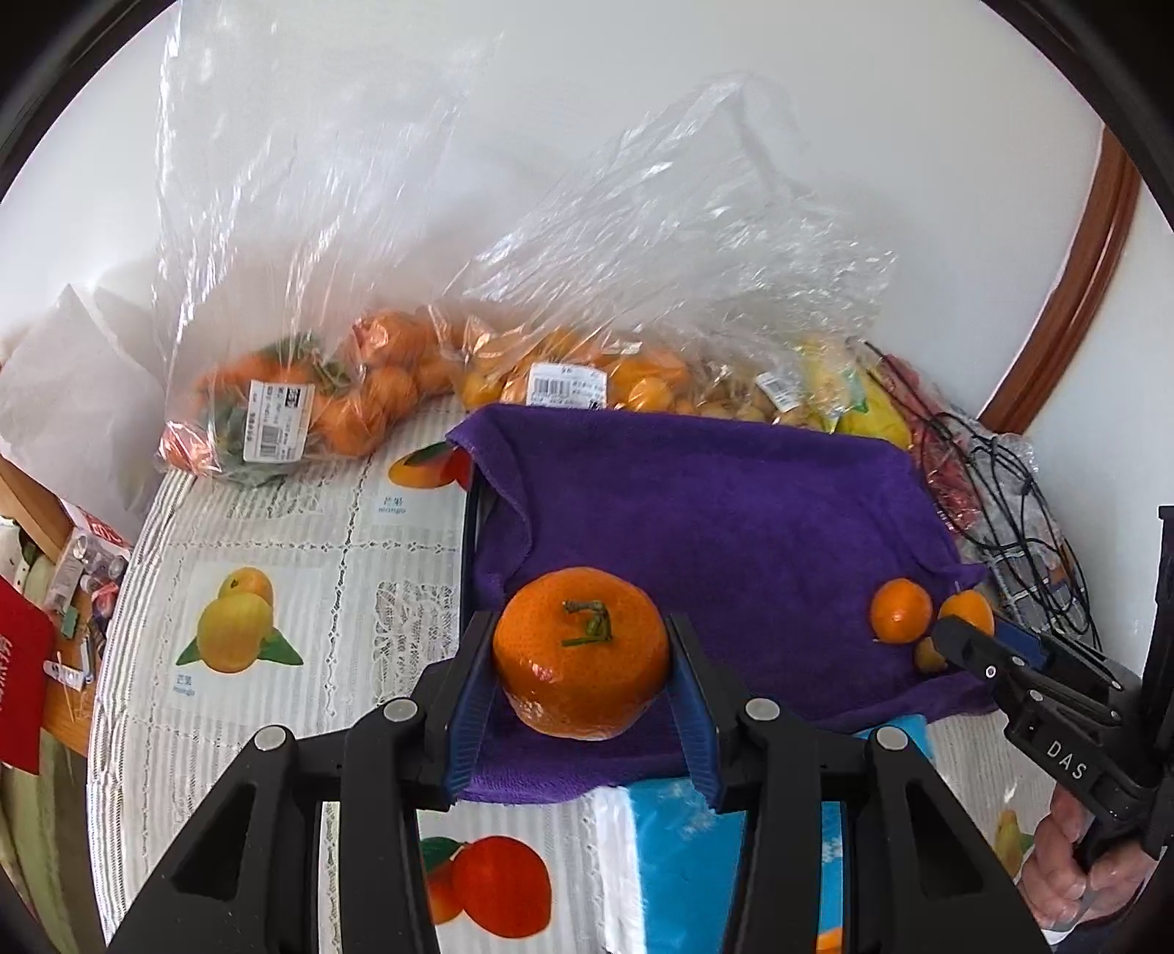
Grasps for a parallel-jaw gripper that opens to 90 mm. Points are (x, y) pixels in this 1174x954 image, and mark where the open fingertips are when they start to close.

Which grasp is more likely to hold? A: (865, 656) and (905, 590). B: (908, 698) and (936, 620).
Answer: A

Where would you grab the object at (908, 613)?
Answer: [[860, 576], [914, 666]]

